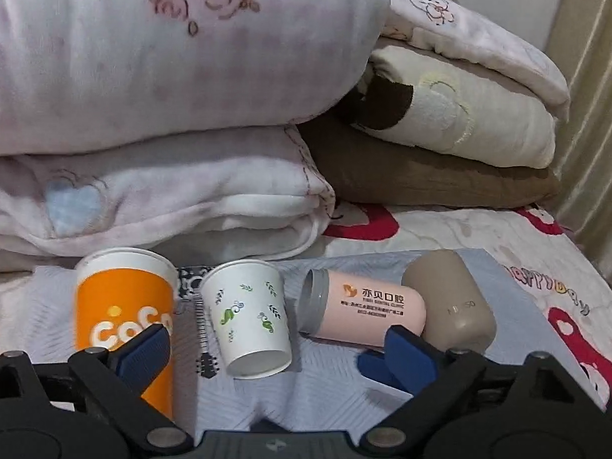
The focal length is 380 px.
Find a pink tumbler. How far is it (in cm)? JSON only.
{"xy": [364, 309], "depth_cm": 30.4}
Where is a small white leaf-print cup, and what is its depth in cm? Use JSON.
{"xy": [252, 319], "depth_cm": 27.1}
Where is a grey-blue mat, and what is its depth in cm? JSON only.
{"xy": [319, 399], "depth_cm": 28.8}
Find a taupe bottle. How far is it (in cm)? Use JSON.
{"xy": [454, 309], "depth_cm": 30.8}
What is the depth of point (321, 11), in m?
0.262
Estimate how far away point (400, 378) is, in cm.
12.5
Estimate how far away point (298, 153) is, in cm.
38.6
